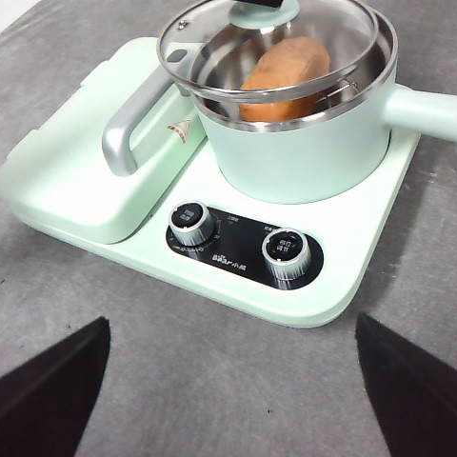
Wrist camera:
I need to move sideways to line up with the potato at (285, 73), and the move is 39 mm to the right.
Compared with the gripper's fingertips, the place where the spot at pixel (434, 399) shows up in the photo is lower.
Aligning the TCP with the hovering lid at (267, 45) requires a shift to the right.
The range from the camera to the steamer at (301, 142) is 297 mm.
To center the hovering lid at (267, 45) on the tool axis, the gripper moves 27 mm to the right and 83 mm up.
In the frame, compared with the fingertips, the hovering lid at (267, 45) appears higher.
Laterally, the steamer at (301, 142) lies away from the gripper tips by 47 mm to the right.
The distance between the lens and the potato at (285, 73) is 318 mm.
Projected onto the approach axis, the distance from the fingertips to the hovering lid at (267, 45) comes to 265 mm.
